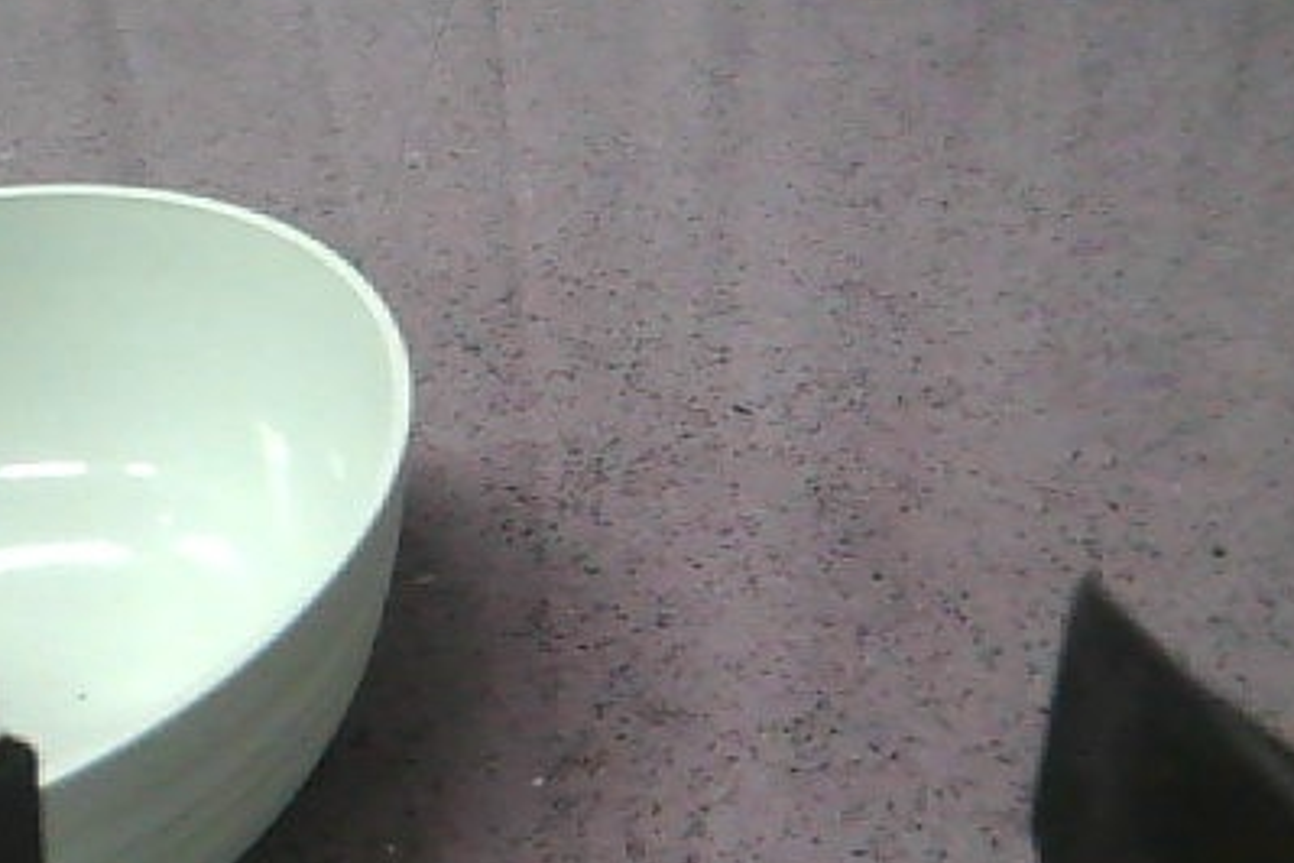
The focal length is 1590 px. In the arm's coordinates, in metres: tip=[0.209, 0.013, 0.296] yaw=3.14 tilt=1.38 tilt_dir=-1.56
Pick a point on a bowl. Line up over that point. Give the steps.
Bowl: at (63, 442)
Going straight down, the gripper lands: below the picture
Gap right in the picture ≈ -0.125 m
Gap up in the picture ≈ 0.245 m
Picture right, in the arm's axes = (cos(yaw), sin(yaw)) = (cos(3.14), sin(3.14)) = (-1.000, 0.002)
Picture up, in the arm's axes = (-sin(yaw), cos(yaw)) = (-0.002, -1.000)
Move = gap right × picture right + gap up × picture up = -0.125 × (-1.000, 0.002) + 0.245 × (-0.002, -1.000) = (0.125, -0.245) m
Goal = tip + move = (0.209, 0.013) + (0.125, -0.245) = (0.334, -0.232) m
Distance to move = √(0.125² + (-0.245)²) = 0.275 m
Lined up before moving (within 0.02 m)? 0.275 ≥ 0.02, so no
